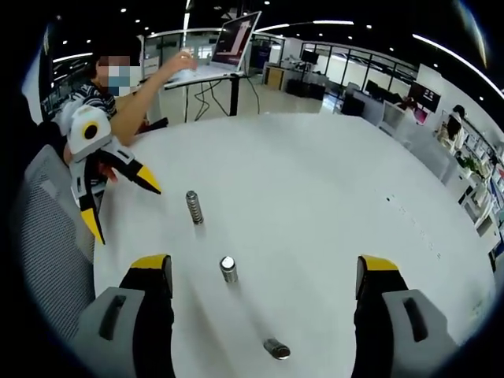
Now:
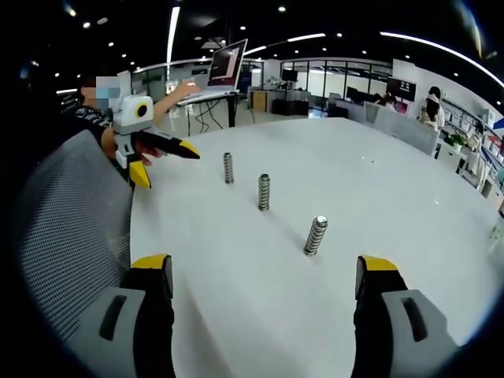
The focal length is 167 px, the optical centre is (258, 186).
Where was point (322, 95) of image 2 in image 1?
[340, 83]
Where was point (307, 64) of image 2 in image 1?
[330, 48]
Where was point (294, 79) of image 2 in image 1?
[314, 61]
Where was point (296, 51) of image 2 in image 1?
[320, 34]
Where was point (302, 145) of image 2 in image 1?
[308, 158]
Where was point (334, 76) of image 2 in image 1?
[355, 66]
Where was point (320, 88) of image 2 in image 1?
[340, 75]
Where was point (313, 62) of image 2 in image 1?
[337, 48]
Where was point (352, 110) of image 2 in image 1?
[369, 104]
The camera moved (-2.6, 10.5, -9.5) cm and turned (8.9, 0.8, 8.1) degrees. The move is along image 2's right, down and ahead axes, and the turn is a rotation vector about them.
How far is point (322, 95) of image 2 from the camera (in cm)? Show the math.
Match in image 1: (340, 83)
Lens distortion: too large to triangulate
Depth by eye ≈ 449.8 cm
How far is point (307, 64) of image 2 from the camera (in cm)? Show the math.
Match in image 1: (330, 48)
Lens distortion: too large to triangulate
Depth by eye ≈ 442.7 cm
